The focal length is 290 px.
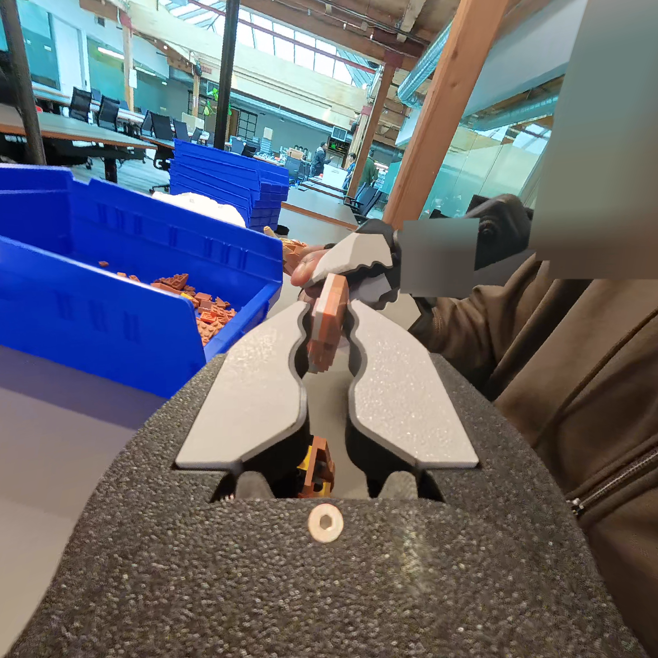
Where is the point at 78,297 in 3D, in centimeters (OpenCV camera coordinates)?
(-16.4, -2.0, 18.9)

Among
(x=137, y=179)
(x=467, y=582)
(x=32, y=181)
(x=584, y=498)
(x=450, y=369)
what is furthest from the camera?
(x=137, y=179)

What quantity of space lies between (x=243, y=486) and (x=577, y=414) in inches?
11.44

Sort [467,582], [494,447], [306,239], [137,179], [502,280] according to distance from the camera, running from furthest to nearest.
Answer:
[137,179] → [306,239] → [502,280] → [494,447] → [467,582]

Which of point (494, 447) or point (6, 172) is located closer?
point (494, 447)

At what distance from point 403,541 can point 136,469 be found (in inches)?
2.17

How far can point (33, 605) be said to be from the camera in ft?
0.41

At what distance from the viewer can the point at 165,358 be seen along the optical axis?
20.8 centimetres

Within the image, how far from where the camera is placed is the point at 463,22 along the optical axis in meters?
1.31

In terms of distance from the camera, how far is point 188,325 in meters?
0.19

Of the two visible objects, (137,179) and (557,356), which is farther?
(137,179)

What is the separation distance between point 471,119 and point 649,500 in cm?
589.0

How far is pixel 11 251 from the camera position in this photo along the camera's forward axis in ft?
0.58

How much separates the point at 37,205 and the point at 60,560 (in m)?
0.38

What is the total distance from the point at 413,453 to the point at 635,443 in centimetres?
24.4

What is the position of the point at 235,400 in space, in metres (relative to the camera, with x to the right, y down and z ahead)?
(-0.025, 0.019, 0.078)

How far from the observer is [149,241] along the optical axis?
0.37 metres

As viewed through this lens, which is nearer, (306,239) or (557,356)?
(557,356)

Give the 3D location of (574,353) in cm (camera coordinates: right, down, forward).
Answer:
(22.2, 2.2, 26.3)

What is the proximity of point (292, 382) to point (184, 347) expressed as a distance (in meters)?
0.14

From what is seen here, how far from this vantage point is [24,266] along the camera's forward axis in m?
0.18

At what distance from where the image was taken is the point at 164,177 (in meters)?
4.47

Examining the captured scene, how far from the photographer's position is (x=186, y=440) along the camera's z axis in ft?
0.22
